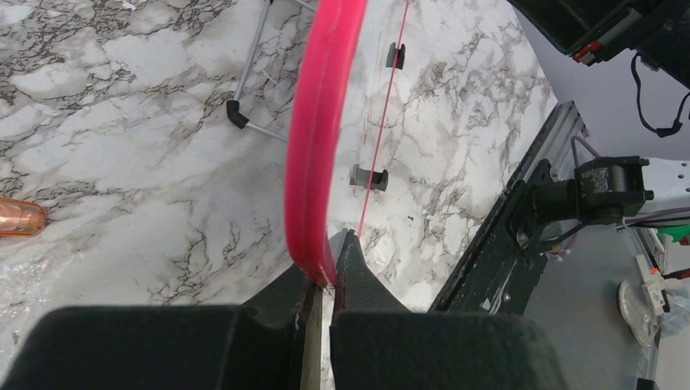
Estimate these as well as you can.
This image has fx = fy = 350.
**Find the difference in distance from the camera, the spot at (524, 82) versus the spot at (63, 205).**
41.8 cm

**Of the two, the spot at (128, 174) and the spot at (626, 348), which is closest to the camera?**
The spot at (128, 174)

**Please report the distance between the lens and the spot at (419, 232).**
41.4 cm

**how far away is the spot at (369, 349) from the camera in this shot**
3.1 cm

**Length of the straight line joining the spot at (128, 174) and the spot at (626, 348)?**
90.4 cm

